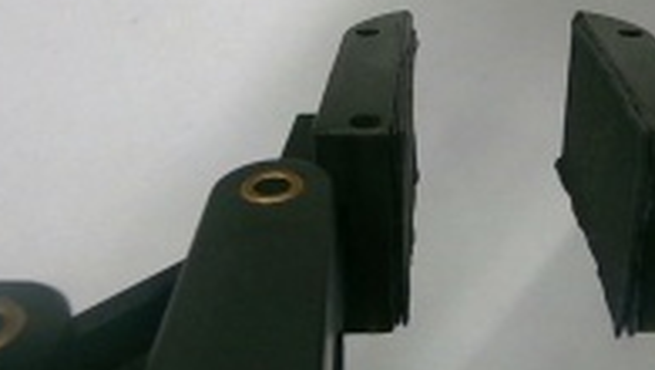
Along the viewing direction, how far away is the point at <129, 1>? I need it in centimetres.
19.1 centimetres, roughly.
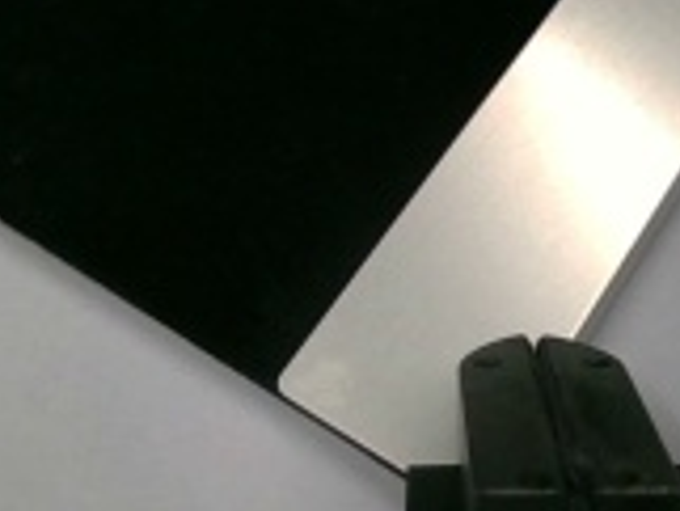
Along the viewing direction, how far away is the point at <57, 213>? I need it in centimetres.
13.8 centimetres, roughly.
